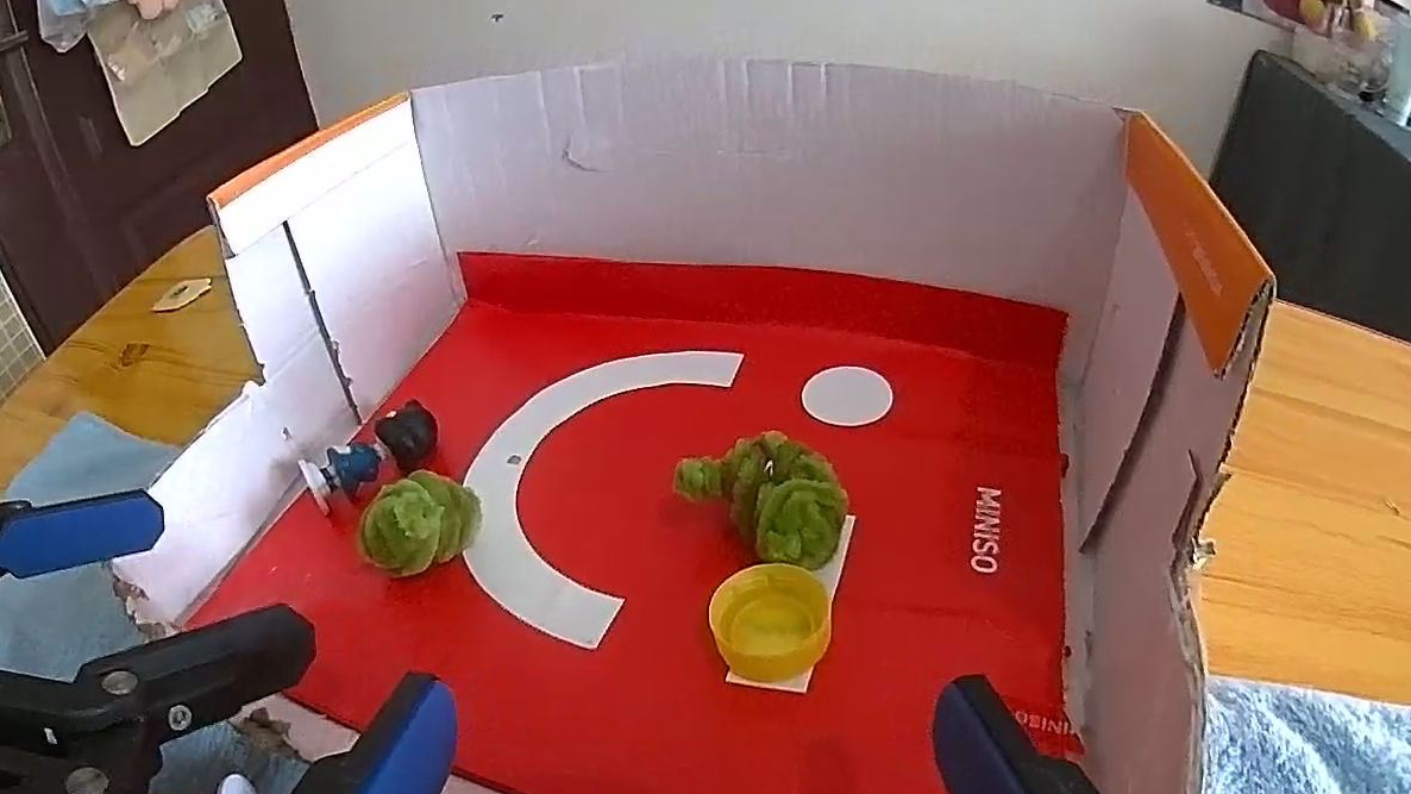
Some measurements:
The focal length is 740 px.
Operator: If the photo is cropped starting at the lower edge, would the boy figurine be removed before the yellow cap located at column 771, row 624?
Robot: No
Operator: If a robot mixed up left and right and fetched what it thought was the right one of the yellow cap located at column 771, row 624 and the boy figurine in this image, which would it bring, the yellow cap located at column 771, row 624 or the boy figurine?
Robot: The boy figurine
Operator: If y increases upward from the bottom of the image, is the y of the yellow cap located at column 771, row 624 minus the y of the boy figurine negative or positive?
Robot: Negative
Operator: Which direction, left or right, is a sideways-moving arm going if it passes over the boy figurine before the yellow cap located at column 771, row 624?
Robot: Right
